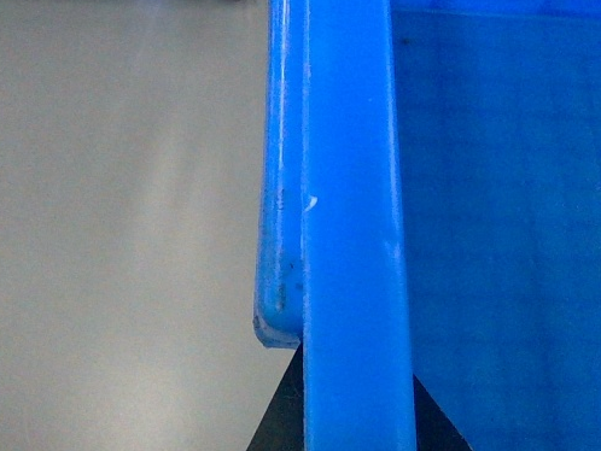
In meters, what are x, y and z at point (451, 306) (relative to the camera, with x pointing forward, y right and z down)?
(0.238, 0.075, 0.040)

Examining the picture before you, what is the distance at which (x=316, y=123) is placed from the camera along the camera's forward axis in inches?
3.03

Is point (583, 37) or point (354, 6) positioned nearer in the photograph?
point (354, 6)

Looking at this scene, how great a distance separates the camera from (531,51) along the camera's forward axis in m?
0.280

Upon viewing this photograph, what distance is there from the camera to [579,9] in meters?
0.279

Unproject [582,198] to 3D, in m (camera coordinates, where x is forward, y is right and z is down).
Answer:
(0.258, 0.149, -0.014)

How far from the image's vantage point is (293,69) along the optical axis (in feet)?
0.276

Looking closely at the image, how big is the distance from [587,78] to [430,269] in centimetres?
14.7

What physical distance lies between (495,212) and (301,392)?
202 millimetres

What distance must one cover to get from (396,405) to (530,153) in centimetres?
23.7

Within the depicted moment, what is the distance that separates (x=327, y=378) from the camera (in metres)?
0.064

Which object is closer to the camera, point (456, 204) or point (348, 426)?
point (348, 426)

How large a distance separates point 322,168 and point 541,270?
205 mm

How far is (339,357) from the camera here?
0.066m

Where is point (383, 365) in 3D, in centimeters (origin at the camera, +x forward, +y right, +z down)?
(6.5, 1.1, 1.9)

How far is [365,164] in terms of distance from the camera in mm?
75

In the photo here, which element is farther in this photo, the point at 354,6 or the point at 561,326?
the point at 561,326

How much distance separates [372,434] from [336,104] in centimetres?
4.9

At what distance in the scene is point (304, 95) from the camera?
8.0 cm

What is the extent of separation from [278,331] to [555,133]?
0.248 meters

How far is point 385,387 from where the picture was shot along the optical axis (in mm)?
64
